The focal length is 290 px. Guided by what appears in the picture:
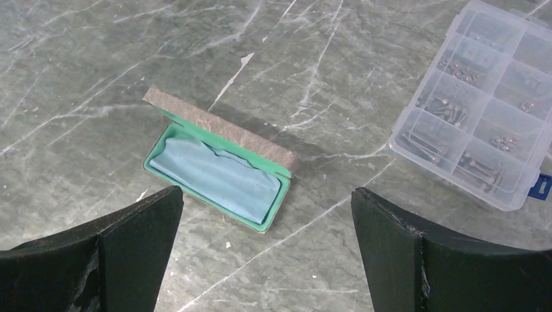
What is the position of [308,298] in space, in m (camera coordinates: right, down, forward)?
(0.034, 0.149, 0.303)

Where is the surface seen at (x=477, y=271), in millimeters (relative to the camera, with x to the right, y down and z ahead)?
(39, 22, 55)

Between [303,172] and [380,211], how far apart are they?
0.750 feet

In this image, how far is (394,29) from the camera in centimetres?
37.1

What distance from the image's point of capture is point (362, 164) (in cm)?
33.3

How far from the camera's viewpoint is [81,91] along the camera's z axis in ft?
1.246

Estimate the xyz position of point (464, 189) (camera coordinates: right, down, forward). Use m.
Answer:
(0.187, 0.034, 0.287)

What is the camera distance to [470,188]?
27.9 centimetres

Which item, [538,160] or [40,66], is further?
[40,66]

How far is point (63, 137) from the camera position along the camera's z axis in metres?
0.366

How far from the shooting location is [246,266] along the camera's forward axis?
0.315 meters

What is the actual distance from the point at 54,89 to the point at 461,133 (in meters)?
0.491

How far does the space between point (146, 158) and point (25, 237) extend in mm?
171

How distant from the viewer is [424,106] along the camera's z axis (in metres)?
0.300

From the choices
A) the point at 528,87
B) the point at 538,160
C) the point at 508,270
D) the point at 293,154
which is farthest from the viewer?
the point at 528,87

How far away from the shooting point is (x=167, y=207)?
13.0 cm

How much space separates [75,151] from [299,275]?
307mm

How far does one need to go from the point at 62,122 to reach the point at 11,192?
100mm

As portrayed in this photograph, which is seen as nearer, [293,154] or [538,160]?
[293,154]

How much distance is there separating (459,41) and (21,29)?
0.570 meters

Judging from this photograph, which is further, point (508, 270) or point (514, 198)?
point (514, 198)

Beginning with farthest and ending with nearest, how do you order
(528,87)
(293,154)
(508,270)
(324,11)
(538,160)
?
(324,11) > (528,87) > (538,160) > (293,154) > (508,270)

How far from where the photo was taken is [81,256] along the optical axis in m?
0.074
